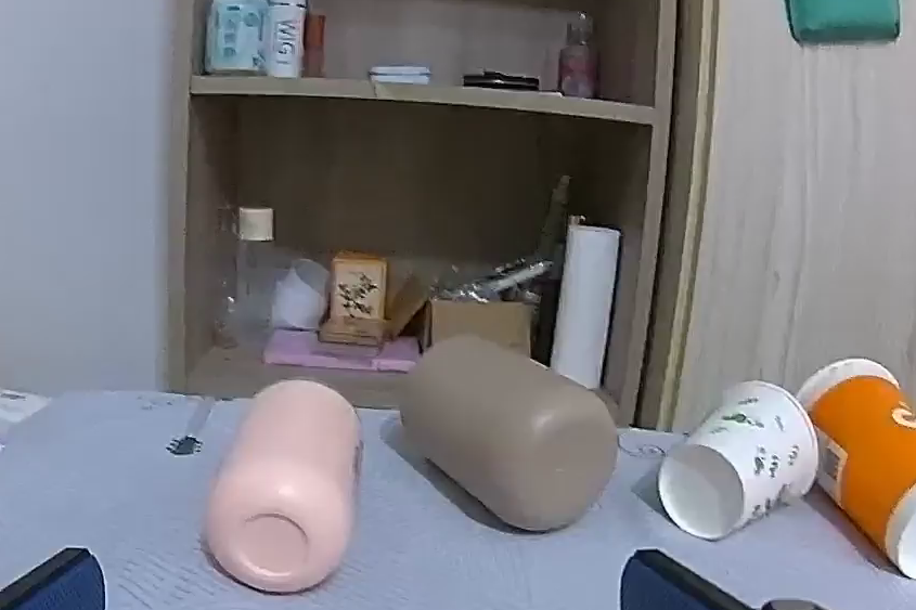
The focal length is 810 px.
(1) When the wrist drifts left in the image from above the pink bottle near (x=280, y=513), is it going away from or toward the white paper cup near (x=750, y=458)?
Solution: away from
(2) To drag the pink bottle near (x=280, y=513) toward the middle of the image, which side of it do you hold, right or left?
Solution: right
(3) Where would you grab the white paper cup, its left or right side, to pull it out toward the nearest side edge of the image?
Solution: right
